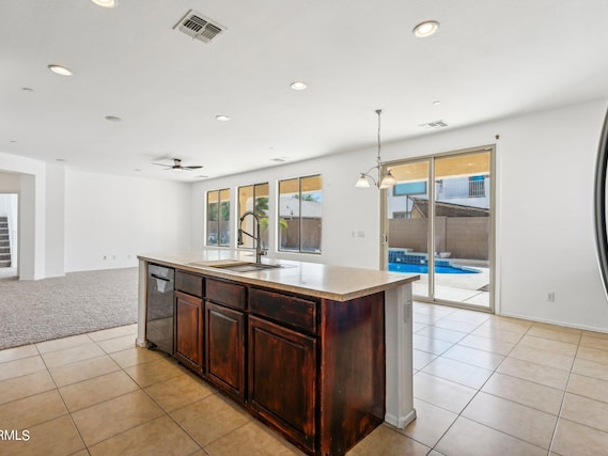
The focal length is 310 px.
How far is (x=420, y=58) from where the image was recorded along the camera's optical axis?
2.84m

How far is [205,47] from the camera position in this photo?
103 inches

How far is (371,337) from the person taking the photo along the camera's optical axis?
73.5 inches

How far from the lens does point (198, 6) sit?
6.99 ft

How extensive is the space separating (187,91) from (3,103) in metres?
2.35

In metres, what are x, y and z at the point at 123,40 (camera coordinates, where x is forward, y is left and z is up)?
(2.49, 1.48, 1.54)

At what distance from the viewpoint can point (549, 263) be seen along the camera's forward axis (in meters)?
4.10

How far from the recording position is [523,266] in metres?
4.29

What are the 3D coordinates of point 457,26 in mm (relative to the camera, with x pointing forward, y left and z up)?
(2395, -1168, 1538)

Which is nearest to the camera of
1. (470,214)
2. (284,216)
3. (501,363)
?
(501,363)

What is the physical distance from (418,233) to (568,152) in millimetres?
2213

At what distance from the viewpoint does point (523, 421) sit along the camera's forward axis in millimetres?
2033

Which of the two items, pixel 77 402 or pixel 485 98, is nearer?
pixel 77 402

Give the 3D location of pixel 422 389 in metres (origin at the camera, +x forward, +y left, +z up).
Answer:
(2.43, -0.91, -1.25)

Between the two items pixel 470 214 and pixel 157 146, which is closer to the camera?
pixel 470 214

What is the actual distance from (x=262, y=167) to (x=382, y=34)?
575 centimetres

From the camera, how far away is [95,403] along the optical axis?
2.12m

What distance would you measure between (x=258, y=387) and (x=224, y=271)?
30.6 inches

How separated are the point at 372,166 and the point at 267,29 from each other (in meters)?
3.91

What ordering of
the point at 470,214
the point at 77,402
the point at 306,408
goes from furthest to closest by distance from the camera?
1. the point at 470,214
2. the point at 77,402
3. the point at 306,408

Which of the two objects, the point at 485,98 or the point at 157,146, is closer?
the point at 485,98

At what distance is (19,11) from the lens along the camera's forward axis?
2.12 meters

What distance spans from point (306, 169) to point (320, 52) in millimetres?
4472
